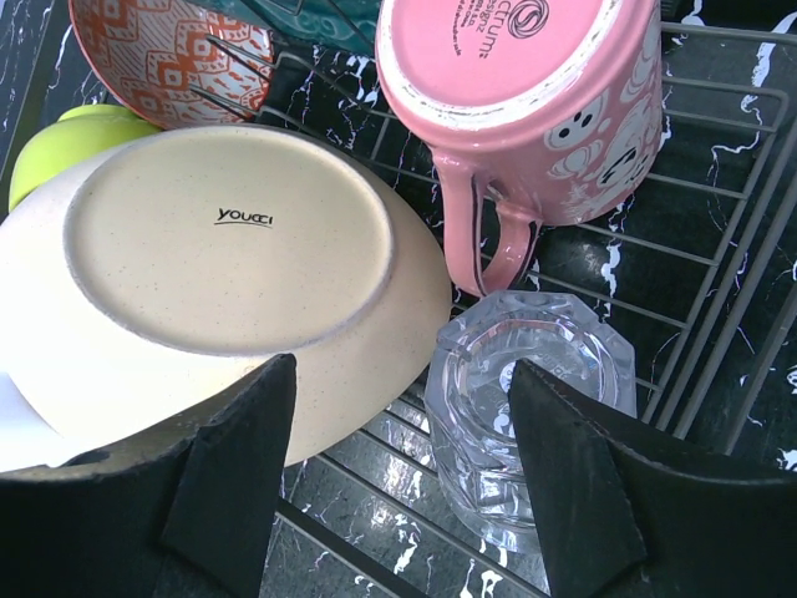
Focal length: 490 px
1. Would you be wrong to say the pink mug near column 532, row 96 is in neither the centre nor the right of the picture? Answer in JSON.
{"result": "yes"}
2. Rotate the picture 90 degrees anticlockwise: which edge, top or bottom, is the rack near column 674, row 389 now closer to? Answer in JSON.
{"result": "top"}
